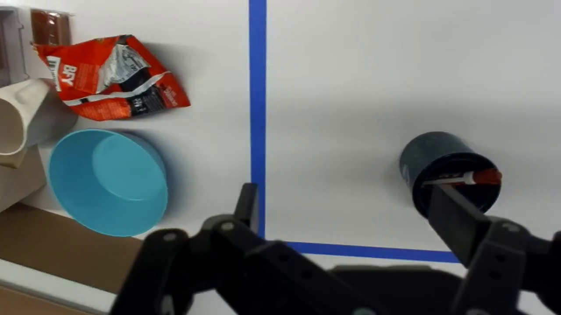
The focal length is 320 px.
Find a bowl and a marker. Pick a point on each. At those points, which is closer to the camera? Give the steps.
Bowl: at (110, 181), depth ~ 53.6 cm
Marker: at (484, 177), depth ~ 38.7 cm
Compare the depths: 38.7 < 53.6
Closer: marker
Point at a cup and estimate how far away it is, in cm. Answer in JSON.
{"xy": [431, 150], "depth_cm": 41.4}
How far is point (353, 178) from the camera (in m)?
0.501
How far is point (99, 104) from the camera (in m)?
0.427
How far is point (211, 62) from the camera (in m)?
0.448
